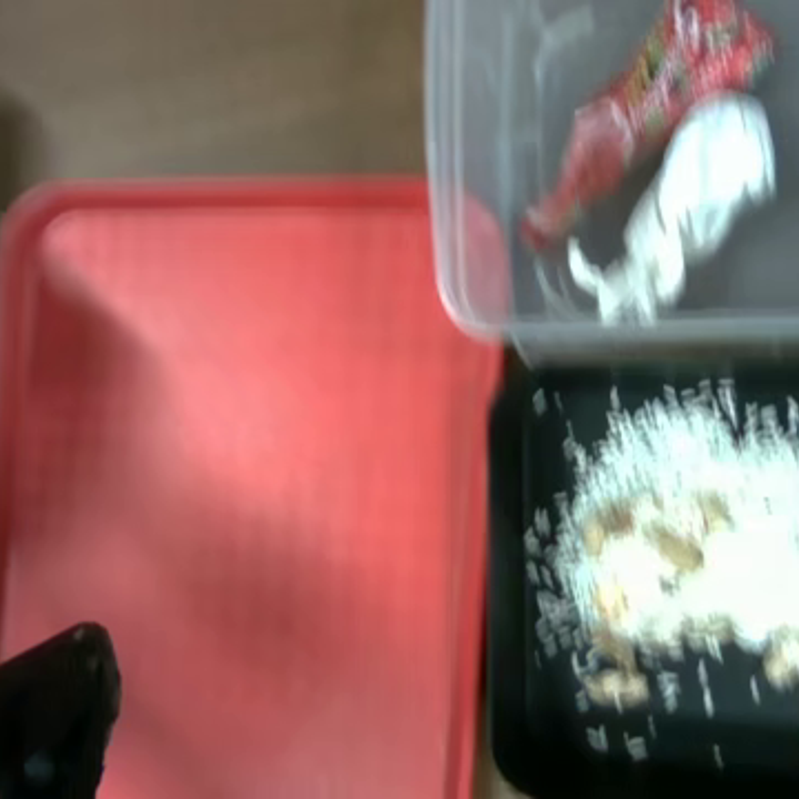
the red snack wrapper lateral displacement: Right by 106 millimetres
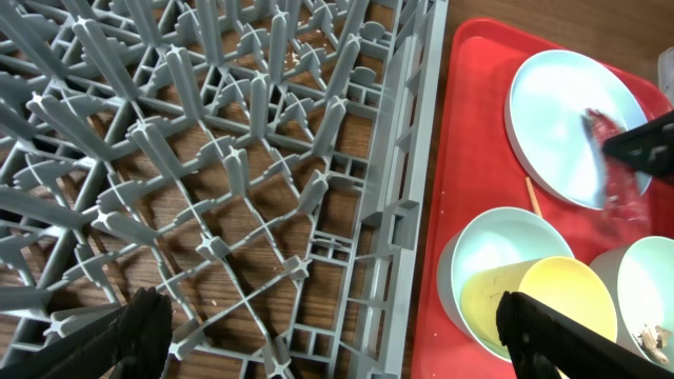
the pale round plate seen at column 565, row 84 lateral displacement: Right by 264 millimetres
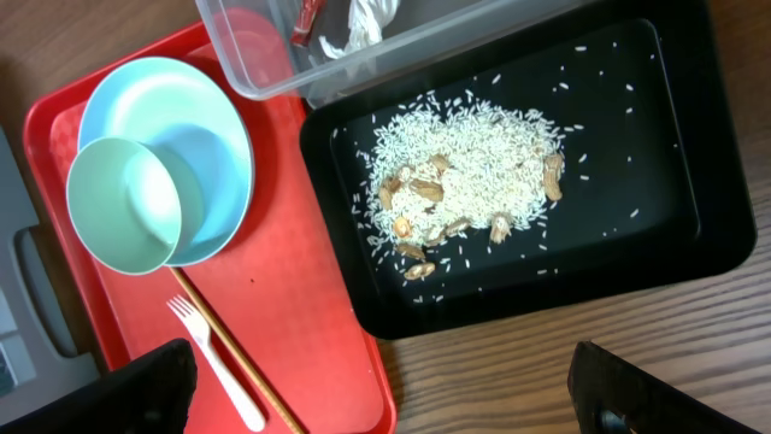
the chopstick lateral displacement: Left by 149 millimetres
